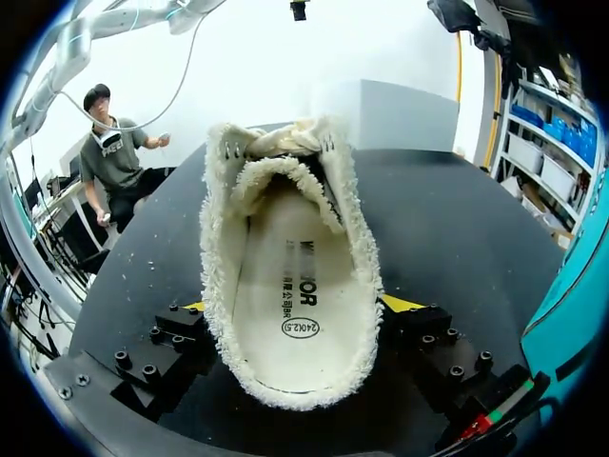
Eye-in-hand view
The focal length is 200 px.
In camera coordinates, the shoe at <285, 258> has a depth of 0.116 m.
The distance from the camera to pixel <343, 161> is 0.098 m.
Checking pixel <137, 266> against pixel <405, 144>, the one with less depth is pixel <137, 266>.
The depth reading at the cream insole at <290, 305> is 0.092 m.
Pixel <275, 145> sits 0.149 m from the camera.
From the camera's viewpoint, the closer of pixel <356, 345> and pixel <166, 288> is pixel <356, 345>.
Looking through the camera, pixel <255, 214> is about 0.136 m away.
